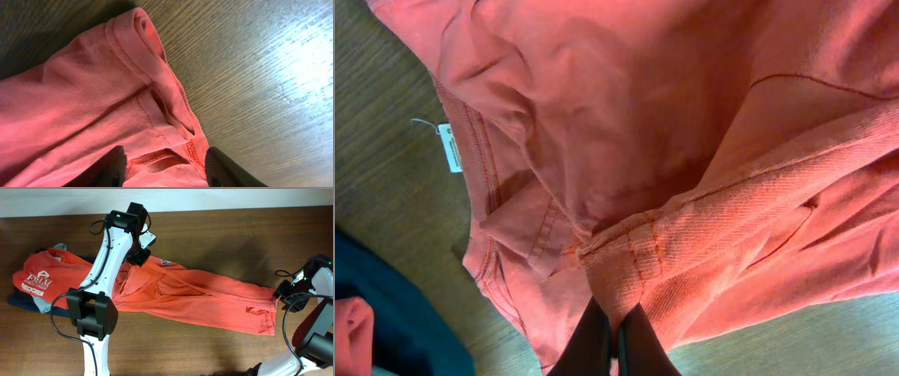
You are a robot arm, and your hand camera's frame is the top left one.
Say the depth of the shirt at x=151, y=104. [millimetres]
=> ~119 mm
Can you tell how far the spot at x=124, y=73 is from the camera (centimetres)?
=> ~11.2 cm
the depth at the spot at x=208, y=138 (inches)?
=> ~5.8 in
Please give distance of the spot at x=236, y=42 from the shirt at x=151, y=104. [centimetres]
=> ~6.8 cm
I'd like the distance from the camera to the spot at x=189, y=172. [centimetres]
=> ~16.0 cm
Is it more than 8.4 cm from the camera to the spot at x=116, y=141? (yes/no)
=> yes
